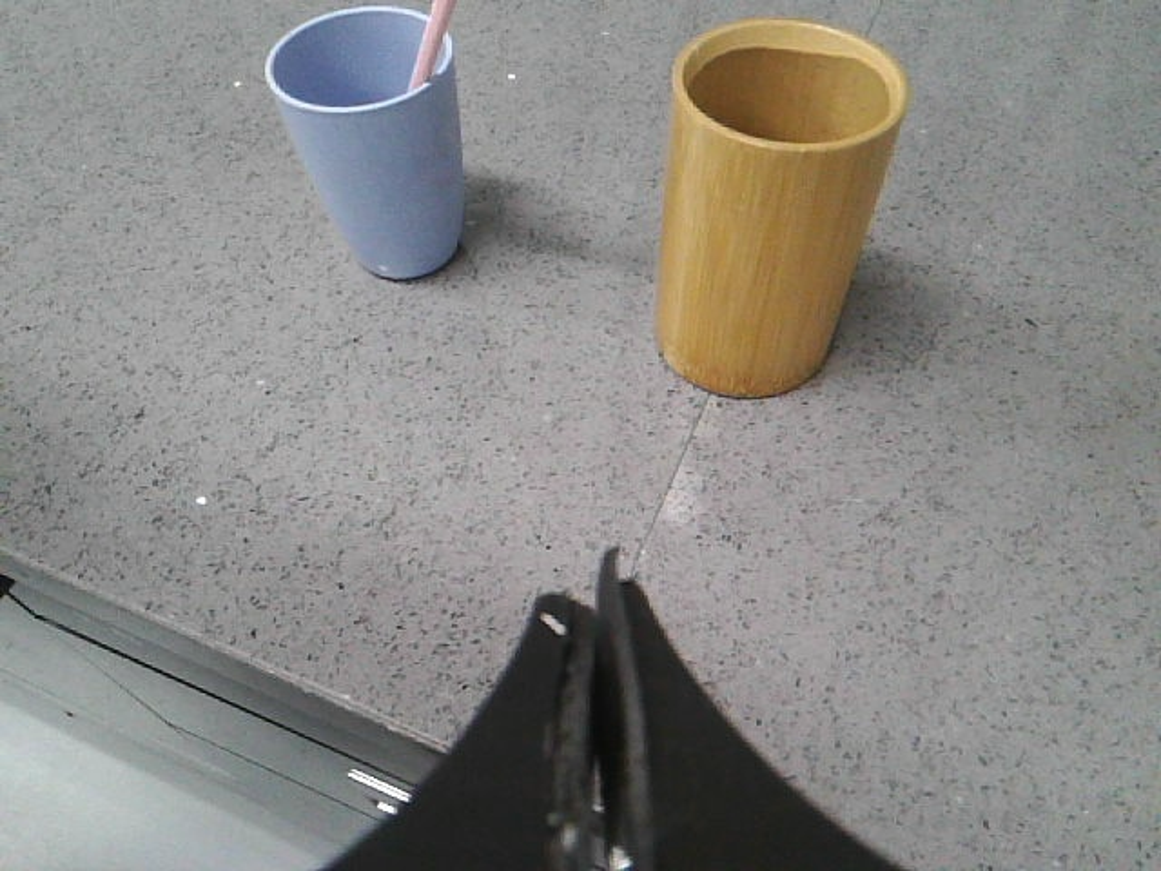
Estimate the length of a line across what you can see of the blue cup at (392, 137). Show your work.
Real size ≈ 7.1 cm
Opposite edges: (308, 172), (457, 110)
Size in the image = √((457 − 308)² + (172 − 110)²) = 161 px
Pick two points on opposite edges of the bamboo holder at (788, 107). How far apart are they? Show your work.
Real size ≈ 7.7 cm
Opposite edges: (666, 175), (862, 238)
Size in the image = √((862 − 666)² + (238 − 175)²) = 206 px
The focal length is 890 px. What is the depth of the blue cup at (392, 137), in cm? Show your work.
Distance = focal length × real size ÷ size in the image = 890 × 7.1 ÷ 161 = 39.2 cm
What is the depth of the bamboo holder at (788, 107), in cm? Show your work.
Distance = focal length × real size ÷ size in the image = 890 × 7.7 ÷ 206 = 33.3 cm
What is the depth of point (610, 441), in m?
0.39
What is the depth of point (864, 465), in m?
0.37
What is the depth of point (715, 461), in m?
0.38
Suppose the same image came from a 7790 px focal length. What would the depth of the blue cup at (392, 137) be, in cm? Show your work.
Distance = focal length × real size ÷ size in the image = 7790 × 7.1 ÷ 161 = 343.5 cm
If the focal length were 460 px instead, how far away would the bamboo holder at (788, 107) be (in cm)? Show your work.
Distance = focal length × real size ÷ size in the image = 460 × 7.7 ÷ 206 = 17.2 cm
